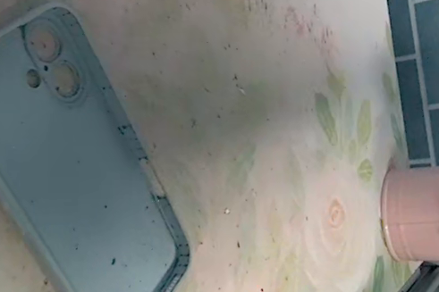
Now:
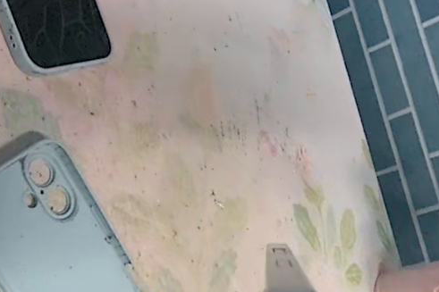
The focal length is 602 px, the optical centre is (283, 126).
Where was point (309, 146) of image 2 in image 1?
[335, 27]
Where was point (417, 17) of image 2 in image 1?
out of view
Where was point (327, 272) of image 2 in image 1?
[341, 168]
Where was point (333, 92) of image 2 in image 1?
out of view
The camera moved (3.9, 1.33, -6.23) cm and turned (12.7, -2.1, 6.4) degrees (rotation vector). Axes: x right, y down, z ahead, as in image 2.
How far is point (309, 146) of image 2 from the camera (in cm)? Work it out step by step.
Same point in image 1: (335, 27)
Lens distortion: small, but non-square pixels can throw off triangulation
Depth by eye ≈ 61.9 cm
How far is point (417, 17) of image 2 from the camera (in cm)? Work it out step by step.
Same point in image 1: out of view, so can't triangulate
Depth by eye ≈ 79.0 cm
